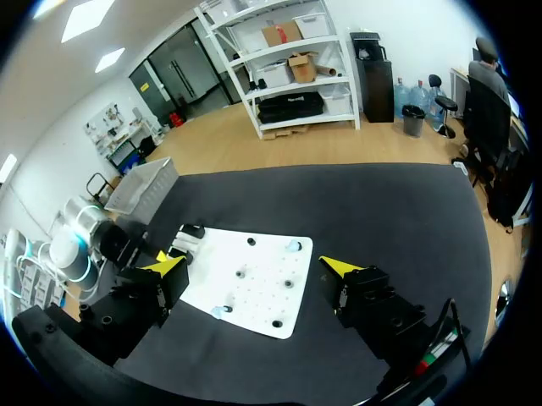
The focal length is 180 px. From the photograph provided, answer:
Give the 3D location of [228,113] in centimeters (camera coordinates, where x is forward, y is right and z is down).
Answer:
(322.9, -61.9, -165.5)

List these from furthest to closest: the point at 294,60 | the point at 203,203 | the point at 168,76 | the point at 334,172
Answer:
the point at 168,76 > the point at 294,60 > the point at 203,203 > the point at 334,172

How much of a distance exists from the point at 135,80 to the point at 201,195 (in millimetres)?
4984

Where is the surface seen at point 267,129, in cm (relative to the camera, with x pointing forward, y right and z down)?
(209.0, 9.2, -83.2)

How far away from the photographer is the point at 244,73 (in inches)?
109.02

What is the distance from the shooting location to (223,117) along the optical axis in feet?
10.490

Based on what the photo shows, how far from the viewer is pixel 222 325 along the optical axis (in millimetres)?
224

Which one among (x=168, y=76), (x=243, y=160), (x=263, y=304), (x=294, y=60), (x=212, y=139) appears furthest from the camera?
(x=168, y=76)

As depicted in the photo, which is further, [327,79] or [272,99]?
[272,99]

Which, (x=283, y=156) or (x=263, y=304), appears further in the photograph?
(x=283, y=156)

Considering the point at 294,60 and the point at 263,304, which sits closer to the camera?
the point at 263,304

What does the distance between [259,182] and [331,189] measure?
16.5 cm

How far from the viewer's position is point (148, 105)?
3.628 metres

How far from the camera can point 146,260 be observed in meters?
0.378

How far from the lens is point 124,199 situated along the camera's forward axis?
2.070ft

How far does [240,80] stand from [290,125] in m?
1.788

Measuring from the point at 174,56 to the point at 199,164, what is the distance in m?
2.883

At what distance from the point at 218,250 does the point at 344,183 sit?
0.890ft

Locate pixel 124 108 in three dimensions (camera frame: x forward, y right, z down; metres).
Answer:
(3.067, -3.310, -2.192)

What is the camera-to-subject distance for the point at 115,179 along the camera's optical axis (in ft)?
10.070

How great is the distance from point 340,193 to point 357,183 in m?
0.043

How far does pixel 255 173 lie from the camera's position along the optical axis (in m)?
0.438

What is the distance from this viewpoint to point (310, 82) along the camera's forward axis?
138.4 cm
